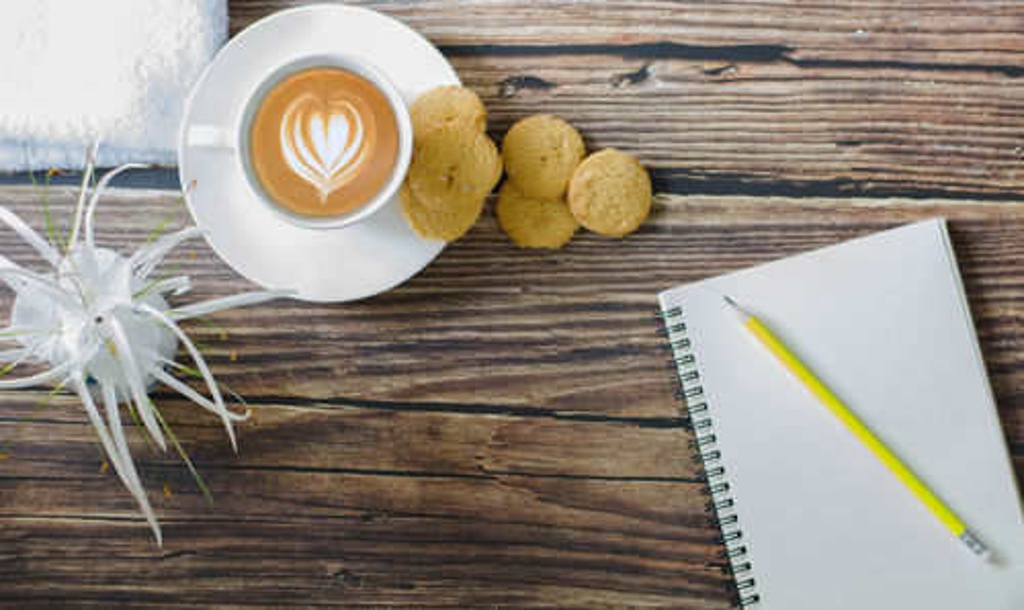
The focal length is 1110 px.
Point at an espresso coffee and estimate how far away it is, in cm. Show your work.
Position in the image: (324, 142)
Endpoints: (271, 195), (375, 86)
Apparent size = √((375 − 271)² + (195 − 86)²) = 151 px
Actual size ≈ 7.3 cm
Depth = focal length × actual size ÷ apparent size = 1110 × 7.3 ÷ 151 = 53.7 cm
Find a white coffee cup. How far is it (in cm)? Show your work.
Position in the image: (252, 105)
Endpoints: (185, 136), (410, 140)
Apparent size = √((410 − 185)² + (140 − 136)²) = 225 px
Actual size ≈ 10.8 cm
Depth = focal length × actual size ÷ apparent size = 1110 × 10.8 ÷ 225 = 53.3 cm
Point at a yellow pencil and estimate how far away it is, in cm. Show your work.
Position in the image: (859, 430)
Endpoints: (723, 295), (986, 557)
Apparent size = √((986 − 723)² + (557 − 295)²) = 371 px
Actual size ≈ 18.8 cm
Depth = focal length × actual size ÷ apparent size = 1110 × 18.8 ÷ 371 = 56.2 cm
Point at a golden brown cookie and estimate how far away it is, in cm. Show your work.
Position in the image: (453, 166)
Endpoints: (410, 187), (496, 148)
Apparent size = √((496 − 410)² + (187 − 148)²) = 94 px
Actual size ≈ 4.6 cm
Depth = focal length × actual size ÷ apparent size = 1110 × 4.6 ÷ 94 = 54.3 cm
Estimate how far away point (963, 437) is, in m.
0.565
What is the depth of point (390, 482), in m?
0.581
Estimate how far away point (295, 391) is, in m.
0.581
